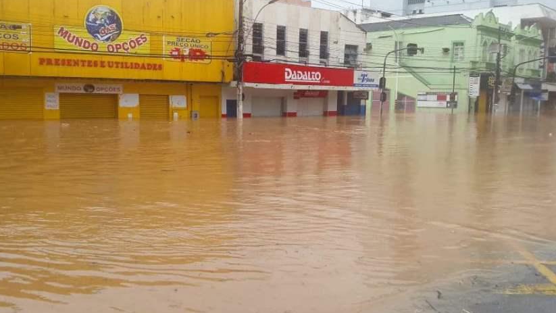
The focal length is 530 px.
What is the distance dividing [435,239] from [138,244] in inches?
120

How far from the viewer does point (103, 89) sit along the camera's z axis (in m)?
30.4

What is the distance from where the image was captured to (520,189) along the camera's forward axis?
29.0 feet

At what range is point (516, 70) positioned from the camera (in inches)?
2272

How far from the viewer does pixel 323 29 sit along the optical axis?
38.3m

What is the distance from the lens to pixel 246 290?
13.4ft

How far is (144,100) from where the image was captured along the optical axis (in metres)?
32.2

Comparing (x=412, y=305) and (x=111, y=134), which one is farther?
(x=111, y=134)

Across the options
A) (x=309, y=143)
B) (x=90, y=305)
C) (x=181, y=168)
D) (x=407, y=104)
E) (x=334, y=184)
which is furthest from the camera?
(x=407, y=104)

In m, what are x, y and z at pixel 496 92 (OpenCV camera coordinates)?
(20.27, -5.91, 49.88)

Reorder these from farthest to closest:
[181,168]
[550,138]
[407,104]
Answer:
[407,104] > [550,138] > [181,168]

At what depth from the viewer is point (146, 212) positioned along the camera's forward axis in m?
6.63

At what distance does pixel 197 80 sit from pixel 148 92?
3.04 metres

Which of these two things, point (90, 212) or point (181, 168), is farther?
point (181, 168)

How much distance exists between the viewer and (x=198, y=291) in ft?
13.3

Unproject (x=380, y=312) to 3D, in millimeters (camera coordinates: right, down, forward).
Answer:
(715, 1087, 3733)

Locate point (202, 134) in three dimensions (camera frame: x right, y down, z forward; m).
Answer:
(-2.85, -0.84, 19.96)

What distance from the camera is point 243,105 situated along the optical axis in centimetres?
3552

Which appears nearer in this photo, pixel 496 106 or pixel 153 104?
pixel 153 104

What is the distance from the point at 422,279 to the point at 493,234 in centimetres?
189

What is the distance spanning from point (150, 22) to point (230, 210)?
2603cm

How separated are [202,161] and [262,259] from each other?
23.7 feet

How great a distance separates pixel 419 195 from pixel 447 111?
44.1m
